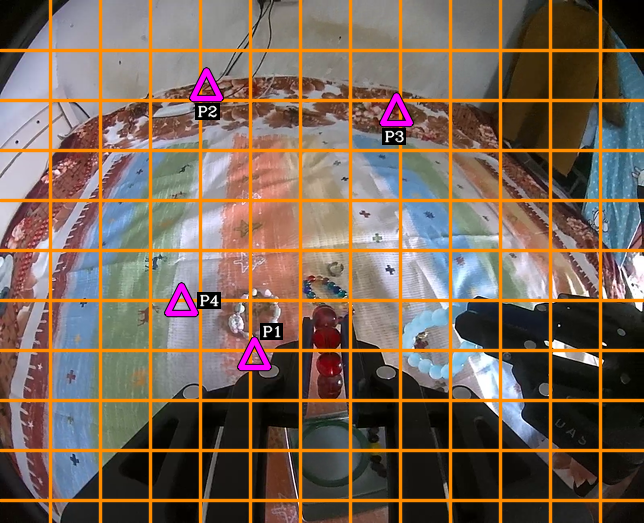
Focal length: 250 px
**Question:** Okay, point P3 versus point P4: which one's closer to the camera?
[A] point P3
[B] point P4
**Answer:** [B]

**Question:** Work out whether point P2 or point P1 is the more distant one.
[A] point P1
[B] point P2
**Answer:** [B]

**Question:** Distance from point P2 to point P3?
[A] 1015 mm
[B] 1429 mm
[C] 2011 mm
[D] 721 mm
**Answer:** [D]

